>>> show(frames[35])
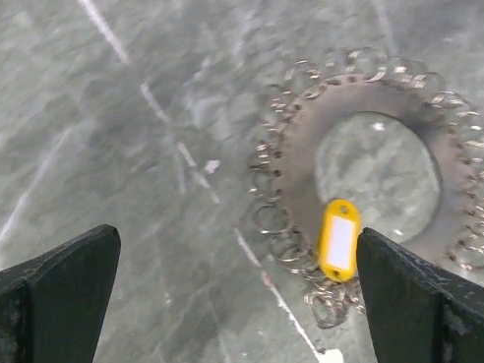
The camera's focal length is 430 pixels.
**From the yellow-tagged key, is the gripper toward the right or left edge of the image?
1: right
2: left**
2

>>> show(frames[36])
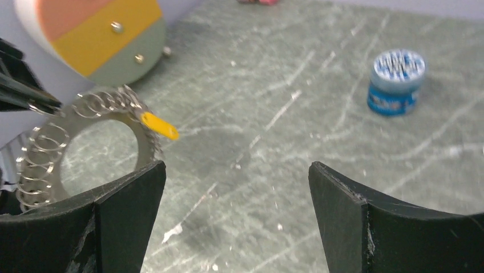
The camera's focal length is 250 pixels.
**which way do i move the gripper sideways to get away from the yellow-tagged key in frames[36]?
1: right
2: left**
1

